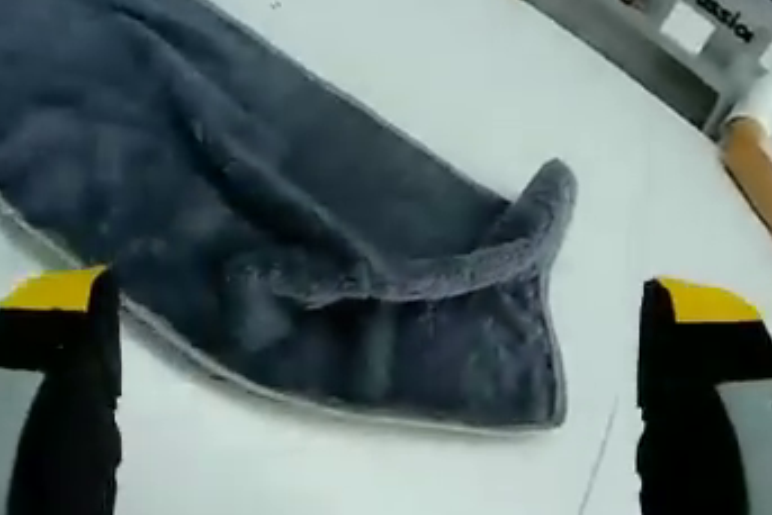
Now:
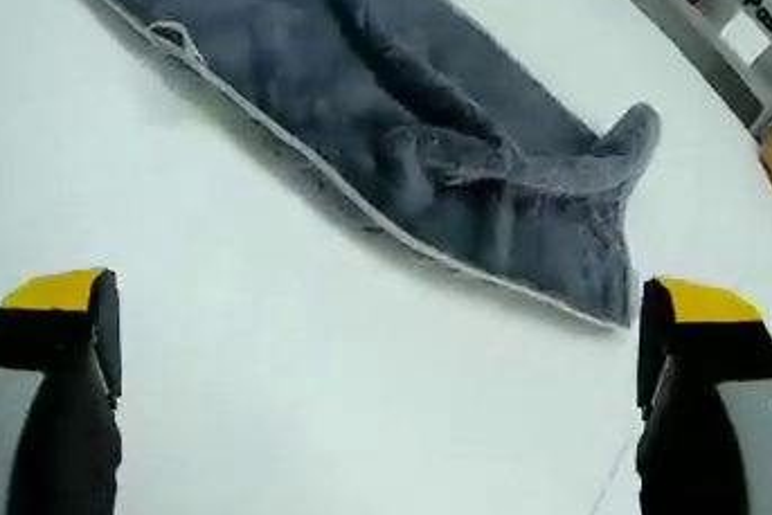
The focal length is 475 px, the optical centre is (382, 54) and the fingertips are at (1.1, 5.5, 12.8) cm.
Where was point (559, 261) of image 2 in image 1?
[460, 370]
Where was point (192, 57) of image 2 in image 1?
[11, 214]
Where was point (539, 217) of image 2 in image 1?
[431, 321]
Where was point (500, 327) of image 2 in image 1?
[387, 457]
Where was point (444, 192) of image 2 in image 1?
[304, 319]
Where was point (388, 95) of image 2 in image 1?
[235, 215]
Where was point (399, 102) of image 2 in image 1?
[247, 222]
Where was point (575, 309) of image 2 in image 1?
[479, 426]
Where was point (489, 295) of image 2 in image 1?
[370, 426]
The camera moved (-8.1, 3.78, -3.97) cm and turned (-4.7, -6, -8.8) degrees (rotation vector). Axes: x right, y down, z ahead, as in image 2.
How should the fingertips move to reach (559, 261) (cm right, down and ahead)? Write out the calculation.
Same point in image 1: (460, 370)
Lens distortion: too large to triangulate
Depth ≈ 30.0 cm
Right of the camera ≈ 12.7 cm
Down from the camera ≈ 14.8 cm
Offset = (right, down, depth) - fingertips = (12.7, 14.8, 30.0) - (1.1, 5.5, 12.8) = (11.6, 9.3, 17.2) cm
If I closed now, would that point be between the fingertips? no
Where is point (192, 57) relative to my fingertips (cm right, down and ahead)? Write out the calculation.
Same point in image 1: (11, 214)
Lens distortion: too large to triangulate
Depth ≈ 25.0 cm
Right of the camera ≈ -10.6 cm
Down from the camera ≈ 0.1 cm
Offset = (right, down, depth) - fingertips = (-10.6, 0.1, 25.0) - (1.1, 5.5, 12.8) = (-11.7, -5.4, 12.2) cm
If I closed now, would that point be between the fingertips? no
